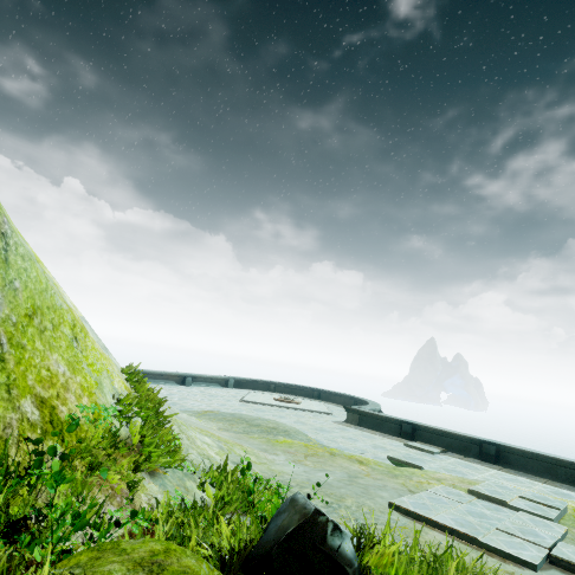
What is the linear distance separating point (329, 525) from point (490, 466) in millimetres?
15266

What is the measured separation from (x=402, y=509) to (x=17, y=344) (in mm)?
6534

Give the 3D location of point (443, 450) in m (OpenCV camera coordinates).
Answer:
(6.69, 7.04, 15.64)

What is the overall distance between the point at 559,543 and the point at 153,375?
23.2 m

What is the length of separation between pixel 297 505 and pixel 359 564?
514 mm

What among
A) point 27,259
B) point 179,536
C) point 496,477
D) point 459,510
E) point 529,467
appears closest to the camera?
point 179,536

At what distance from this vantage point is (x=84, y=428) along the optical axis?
4435 mm

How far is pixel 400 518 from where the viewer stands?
6.32 meters

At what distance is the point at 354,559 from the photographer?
2280 mm

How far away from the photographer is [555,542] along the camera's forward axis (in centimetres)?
590

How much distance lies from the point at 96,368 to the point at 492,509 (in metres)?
7.79

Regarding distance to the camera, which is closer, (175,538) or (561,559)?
(175,538)

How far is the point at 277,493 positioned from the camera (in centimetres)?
366

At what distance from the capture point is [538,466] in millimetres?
13817

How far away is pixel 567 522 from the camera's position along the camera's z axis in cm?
732

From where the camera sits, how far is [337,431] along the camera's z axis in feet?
56.7

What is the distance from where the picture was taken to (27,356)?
4.28 metres

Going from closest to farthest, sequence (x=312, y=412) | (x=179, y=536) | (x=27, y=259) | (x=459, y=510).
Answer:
(x=179, y=536) < (x=27, y=259) < (x=459, y=510) < (x=312, y=412)

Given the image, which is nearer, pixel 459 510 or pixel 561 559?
pixel 561 559

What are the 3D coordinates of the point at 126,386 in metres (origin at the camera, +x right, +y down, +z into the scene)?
(-2.53, 1.58, 5.93)

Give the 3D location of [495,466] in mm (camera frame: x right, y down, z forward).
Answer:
(8247, 7161, 14371)

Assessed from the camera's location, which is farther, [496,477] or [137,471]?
[496,477]

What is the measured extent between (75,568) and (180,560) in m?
0.64
